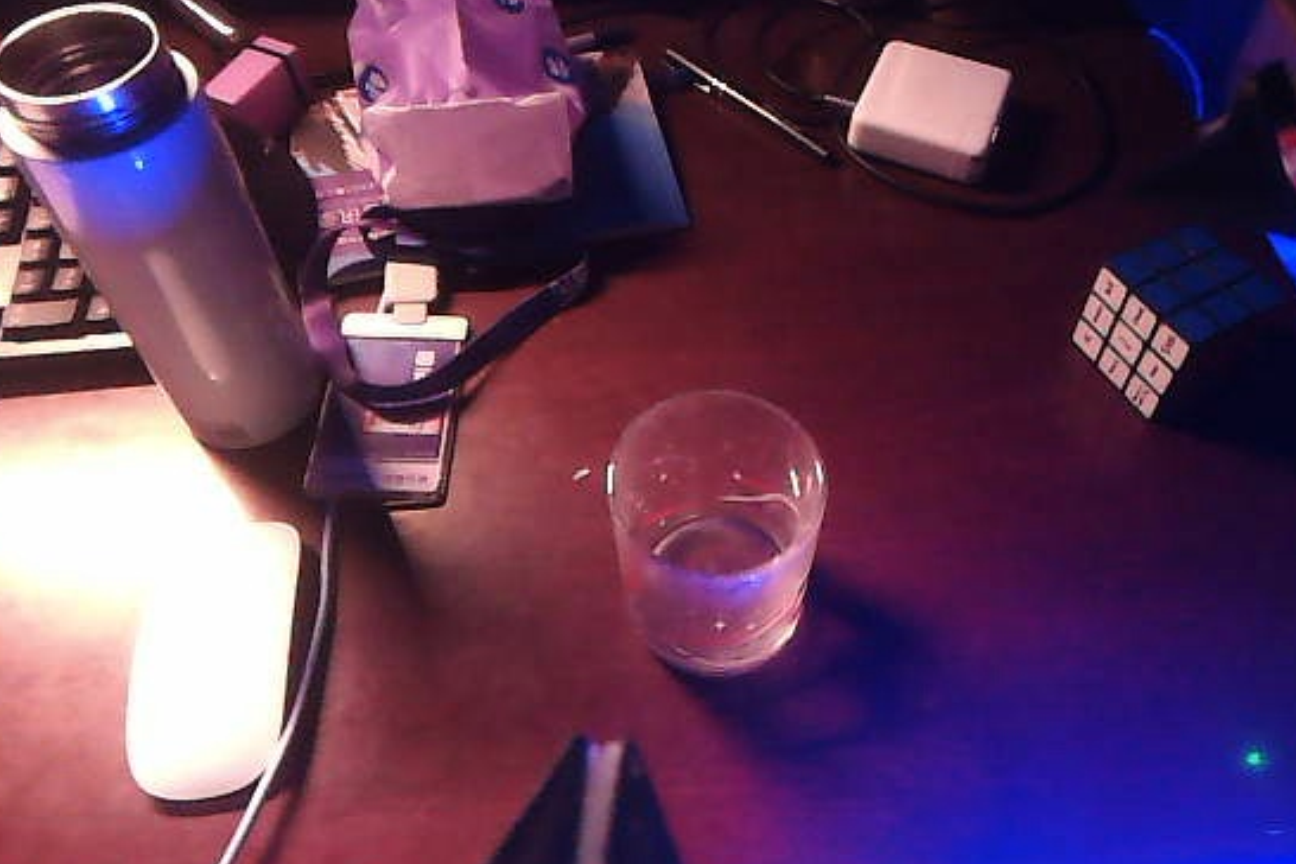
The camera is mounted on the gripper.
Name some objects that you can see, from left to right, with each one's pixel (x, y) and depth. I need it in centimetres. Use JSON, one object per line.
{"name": "white computer mouse", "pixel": [210, 663], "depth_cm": 42.2}
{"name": "pink box", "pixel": [264, 89], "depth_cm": 61.0}
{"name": "ID badge", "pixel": [359, 452], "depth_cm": 49.3}
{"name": "clear drinking glass", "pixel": [718, 499], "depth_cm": 46.0}
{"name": "white power adapter", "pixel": [919, 108], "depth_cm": 61.3}
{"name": "Rubik's cube", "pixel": [1161, 319], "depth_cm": 48.0}

